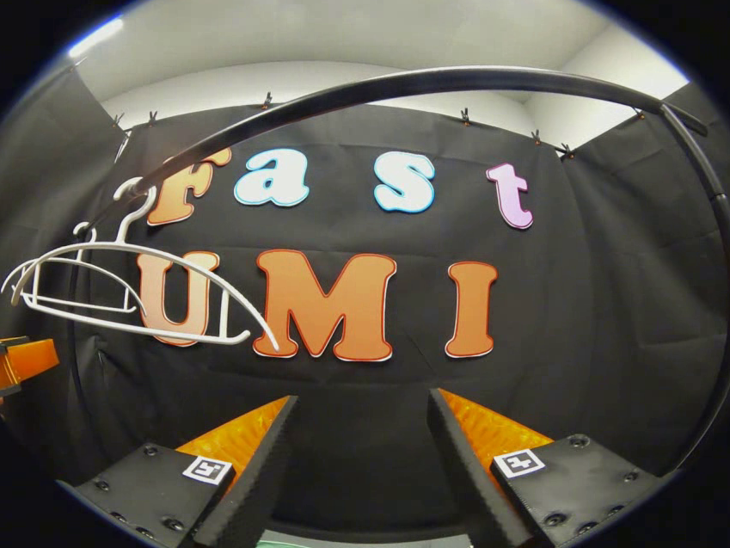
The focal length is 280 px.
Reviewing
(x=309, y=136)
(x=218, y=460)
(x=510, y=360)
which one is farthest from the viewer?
(x=309, y=136)

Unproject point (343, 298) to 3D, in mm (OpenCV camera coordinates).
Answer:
(-55, 71, 706)

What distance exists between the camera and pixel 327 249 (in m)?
0.731

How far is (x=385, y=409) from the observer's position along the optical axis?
65.8 centimetres

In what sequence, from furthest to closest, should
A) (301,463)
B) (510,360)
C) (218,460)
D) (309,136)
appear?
(309,136) > (510,360) > (301,463) > (218,460)

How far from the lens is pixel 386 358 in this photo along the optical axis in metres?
0.685

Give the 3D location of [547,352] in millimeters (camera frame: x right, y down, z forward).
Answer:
(604, 289, 732)

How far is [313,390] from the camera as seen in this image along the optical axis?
652 mm

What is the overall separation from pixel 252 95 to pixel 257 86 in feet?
0.331

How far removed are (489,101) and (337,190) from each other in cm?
153.9

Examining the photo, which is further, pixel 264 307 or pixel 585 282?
pixel 585 282

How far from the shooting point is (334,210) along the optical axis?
76.7 cm

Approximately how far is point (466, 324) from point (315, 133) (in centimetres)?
85.5

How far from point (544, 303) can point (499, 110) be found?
1.514m

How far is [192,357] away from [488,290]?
2.935 feet

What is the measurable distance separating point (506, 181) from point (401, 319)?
0.685 metres

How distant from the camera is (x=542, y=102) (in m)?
1.326

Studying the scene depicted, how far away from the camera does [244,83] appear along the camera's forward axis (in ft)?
3.594

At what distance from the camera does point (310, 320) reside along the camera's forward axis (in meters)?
0.680

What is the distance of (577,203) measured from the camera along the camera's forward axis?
0.885 metres

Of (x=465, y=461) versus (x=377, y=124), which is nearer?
(x=465, y=461)

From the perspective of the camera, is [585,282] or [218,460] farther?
[585,282]

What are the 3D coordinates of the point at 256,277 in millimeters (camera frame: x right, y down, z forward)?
(-288, 10, 693)
